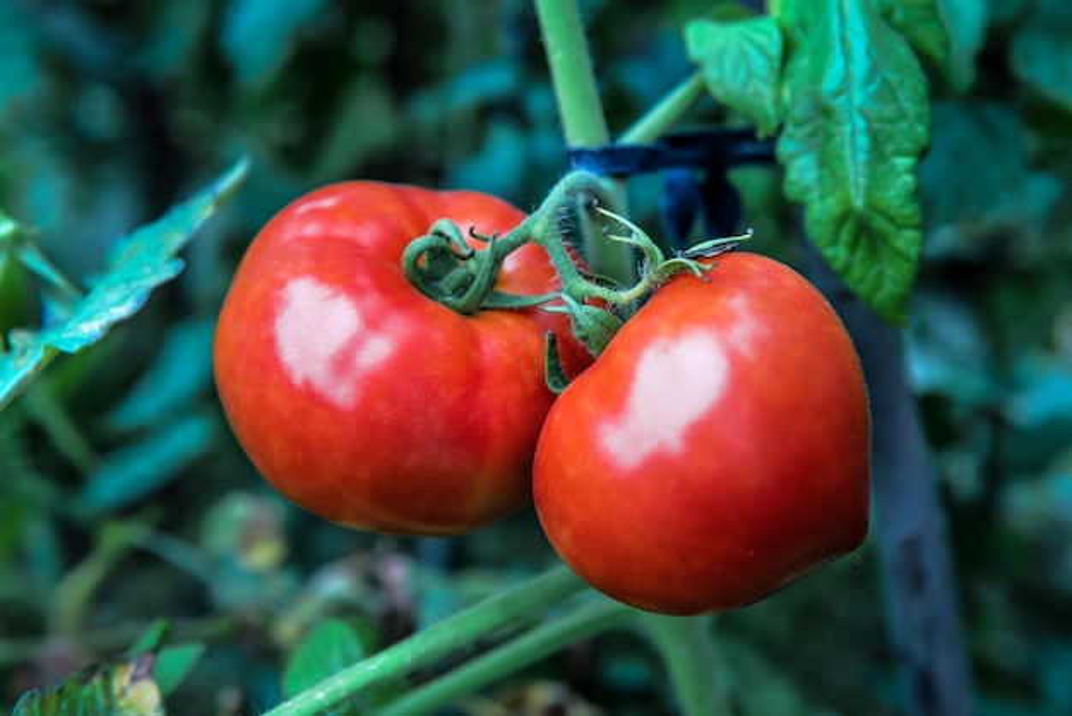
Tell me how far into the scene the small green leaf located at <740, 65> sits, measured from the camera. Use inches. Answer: 15.1 in
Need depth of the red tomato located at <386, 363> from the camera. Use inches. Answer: 13.4 in
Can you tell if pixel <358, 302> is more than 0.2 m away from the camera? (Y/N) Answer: Y
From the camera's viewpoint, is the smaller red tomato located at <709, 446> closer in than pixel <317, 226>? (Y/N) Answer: Y
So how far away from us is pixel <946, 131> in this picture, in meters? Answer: 0.496 m
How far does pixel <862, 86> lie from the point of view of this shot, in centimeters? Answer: 36.9 cm
